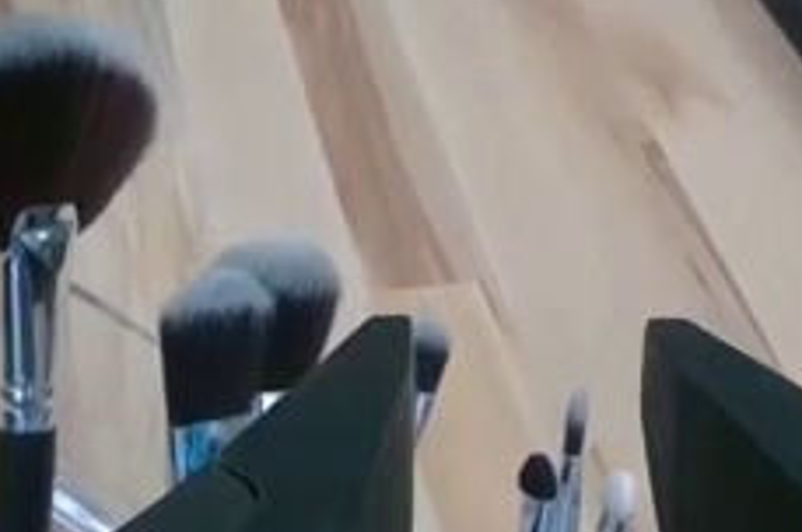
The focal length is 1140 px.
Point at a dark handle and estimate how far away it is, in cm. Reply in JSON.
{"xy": [22, 453], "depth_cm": 22.5}
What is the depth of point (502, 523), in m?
0.31
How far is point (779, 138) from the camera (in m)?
0.46
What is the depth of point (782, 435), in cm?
7.8
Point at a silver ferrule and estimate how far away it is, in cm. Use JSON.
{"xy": [33, 334], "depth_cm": 22.4}
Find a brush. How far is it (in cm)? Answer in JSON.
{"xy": [218, 316], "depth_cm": 19.8}
